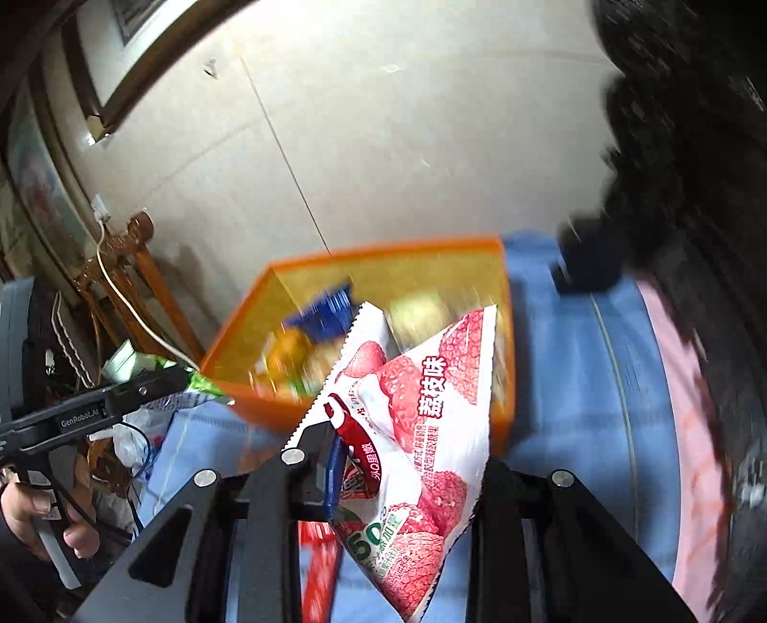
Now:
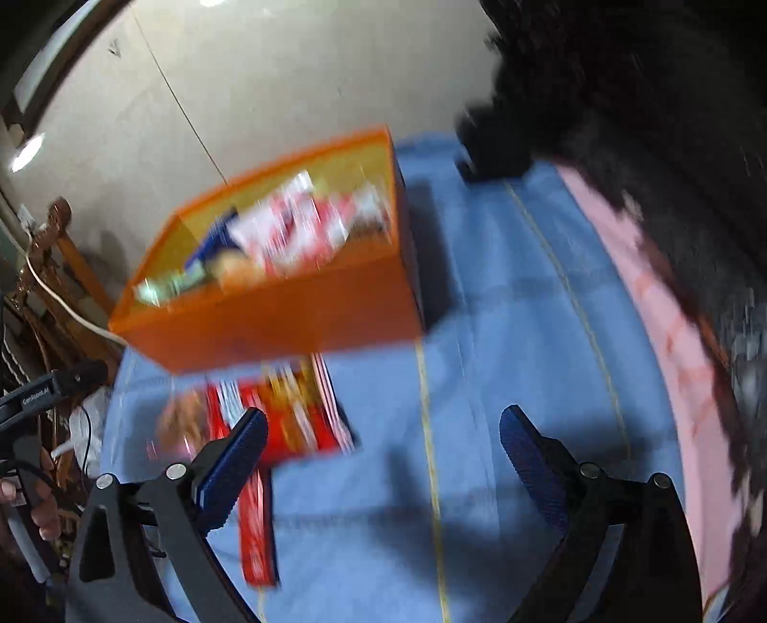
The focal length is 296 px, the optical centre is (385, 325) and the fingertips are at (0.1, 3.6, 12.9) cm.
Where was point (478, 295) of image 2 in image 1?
[553, 423]
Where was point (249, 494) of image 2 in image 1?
[323, 556]
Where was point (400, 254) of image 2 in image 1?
[512, 420]
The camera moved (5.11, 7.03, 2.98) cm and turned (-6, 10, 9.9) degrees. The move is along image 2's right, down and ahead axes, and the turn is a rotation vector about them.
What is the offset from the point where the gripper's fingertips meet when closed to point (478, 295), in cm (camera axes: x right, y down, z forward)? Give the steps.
In image 1: (553, 423)
Lens distortion: too large to triangulate
Depth ≈ 26.2 cm
Right of the camera ≈ 8.6 cm
Down from the camera ≈ -2.8 cm
Offset = (right, down, depth) - fingertips = (8.6, -2.8, 26.2) - (0.1, 3.6, 12.9) = (8.5, -6.4, 13.3) cm
Would the fingertips close on that exact spot? no
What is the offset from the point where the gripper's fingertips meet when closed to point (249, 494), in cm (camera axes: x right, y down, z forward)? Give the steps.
In image 1: (323, 556)
Lens distortion: too large to triangulate
Depth ≈ 19.8 cm
Right of the camera ≈ -11.3 cm
Down from the camera ≈ 14.1 cm
Offset = (right, down, depth) - fingertips = (-11.3, 14.1, 19.8) - (0.1, 3.6, 12.9) = (-11.4, 10.5, 6.9) cm
Would the fingertips close on that exact spot? no
